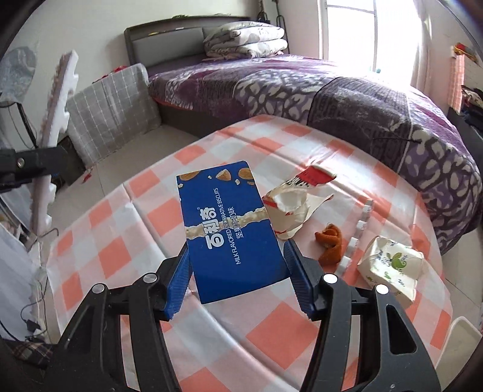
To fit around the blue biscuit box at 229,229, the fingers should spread 2 inches.
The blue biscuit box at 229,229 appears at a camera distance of 4 inches.
